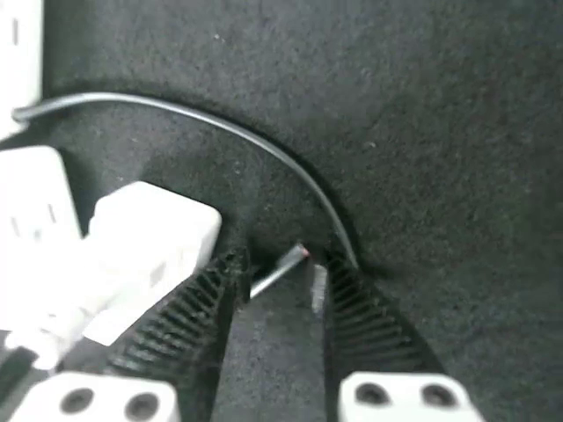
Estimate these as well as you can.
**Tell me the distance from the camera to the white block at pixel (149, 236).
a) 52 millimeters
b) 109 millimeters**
b

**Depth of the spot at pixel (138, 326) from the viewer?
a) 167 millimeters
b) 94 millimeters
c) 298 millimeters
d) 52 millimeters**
b

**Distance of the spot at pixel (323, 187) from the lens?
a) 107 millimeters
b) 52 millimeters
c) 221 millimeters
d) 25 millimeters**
a

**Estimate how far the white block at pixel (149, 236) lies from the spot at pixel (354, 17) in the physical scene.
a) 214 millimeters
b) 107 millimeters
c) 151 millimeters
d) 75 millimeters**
d

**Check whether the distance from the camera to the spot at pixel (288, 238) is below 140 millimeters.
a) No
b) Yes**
b

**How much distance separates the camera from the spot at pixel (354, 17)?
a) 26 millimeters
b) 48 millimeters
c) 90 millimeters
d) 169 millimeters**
c

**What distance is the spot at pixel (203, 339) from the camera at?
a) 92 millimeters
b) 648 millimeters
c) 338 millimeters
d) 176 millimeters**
a

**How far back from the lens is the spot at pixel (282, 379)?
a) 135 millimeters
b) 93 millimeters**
a

